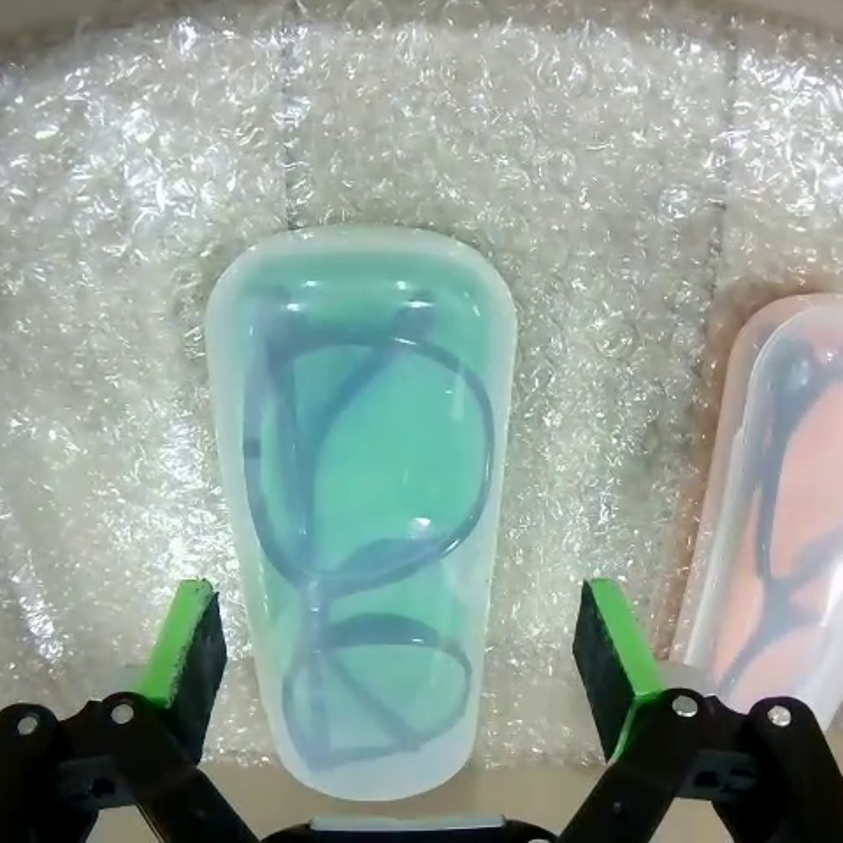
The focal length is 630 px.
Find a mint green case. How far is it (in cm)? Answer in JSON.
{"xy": [360, 510], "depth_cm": 13.2}
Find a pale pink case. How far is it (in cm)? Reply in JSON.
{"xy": [814, 494], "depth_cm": 13.3}
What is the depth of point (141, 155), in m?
0.119
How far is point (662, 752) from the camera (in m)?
0.082
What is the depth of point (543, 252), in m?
0.130
